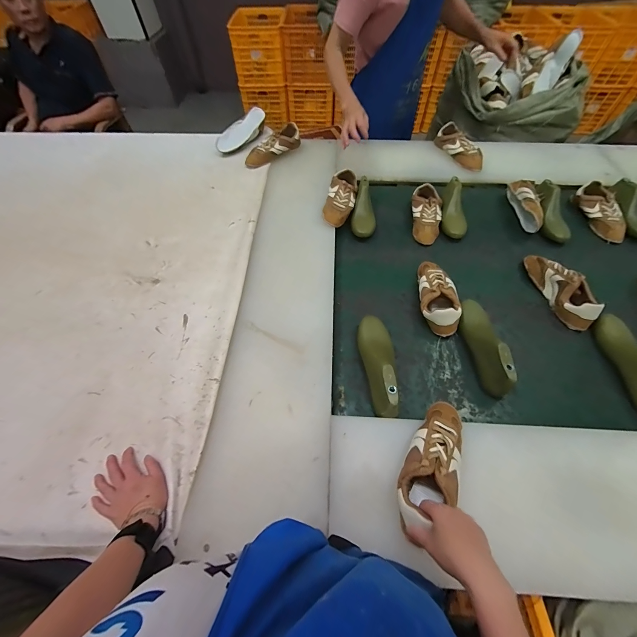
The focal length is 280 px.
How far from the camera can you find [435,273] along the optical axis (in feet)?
2.453

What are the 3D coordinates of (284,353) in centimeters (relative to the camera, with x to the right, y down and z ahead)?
(-7.7, 7.9, 63.1)

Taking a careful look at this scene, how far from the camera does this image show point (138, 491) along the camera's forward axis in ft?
1.542

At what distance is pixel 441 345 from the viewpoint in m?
0.687

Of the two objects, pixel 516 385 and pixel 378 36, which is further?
pixel 378 36

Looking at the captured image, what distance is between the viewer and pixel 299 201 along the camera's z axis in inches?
34.68

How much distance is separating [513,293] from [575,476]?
454 millimetres

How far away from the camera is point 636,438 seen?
20.57 inches

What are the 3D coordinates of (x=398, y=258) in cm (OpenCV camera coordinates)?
(24.0, -17.9, 84.9)

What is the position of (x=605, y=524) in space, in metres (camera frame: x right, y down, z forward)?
(0.468, 0.337, 0.461)

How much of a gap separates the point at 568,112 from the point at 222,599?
1.668m

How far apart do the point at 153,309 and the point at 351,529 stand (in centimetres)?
63.7

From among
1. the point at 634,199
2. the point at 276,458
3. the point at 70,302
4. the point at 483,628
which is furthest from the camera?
the point at 634,199

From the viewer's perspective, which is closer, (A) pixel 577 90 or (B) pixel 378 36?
(B) pixel 378 36

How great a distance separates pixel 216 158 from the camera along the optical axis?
3.404 feet

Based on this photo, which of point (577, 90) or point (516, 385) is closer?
point (516, 385)

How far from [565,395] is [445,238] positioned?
52.2 cm

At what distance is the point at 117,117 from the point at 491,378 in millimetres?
2202

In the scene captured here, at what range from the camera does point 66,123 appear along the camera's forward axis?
1360mm

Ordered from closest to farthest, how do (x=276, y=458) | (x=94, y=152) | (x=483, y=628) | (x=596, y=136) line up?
(x=483, y=628)
(x=276, y=458)
(x=94, y=152)
(x=596, y=136)

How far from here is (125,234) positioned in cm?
82.0

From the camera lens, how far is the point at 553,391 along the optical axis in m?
0.617

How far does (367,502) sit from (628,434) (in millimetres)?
510
